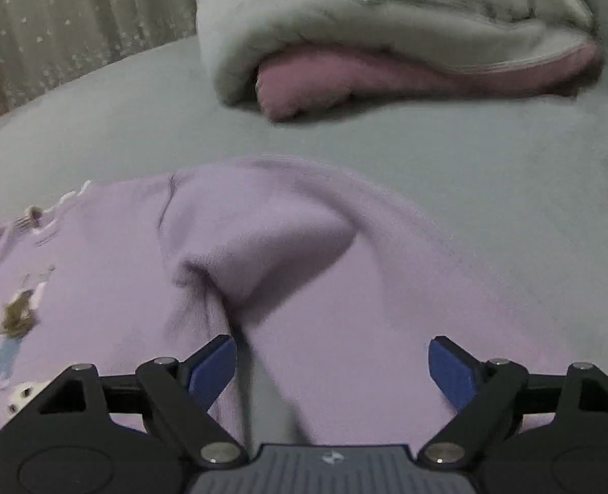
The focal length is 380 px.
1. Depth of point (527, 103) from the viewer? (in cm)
Roughly 43.2 cm.
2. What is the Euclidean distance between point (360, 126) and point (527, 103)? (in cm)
It's about 24.4 cm.
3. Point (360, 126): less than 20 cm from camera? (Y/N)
N
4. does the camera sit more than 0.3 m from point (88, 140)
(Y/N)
Y
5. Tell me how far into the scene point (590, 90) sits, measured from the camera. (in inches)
It's 16.7 in away.
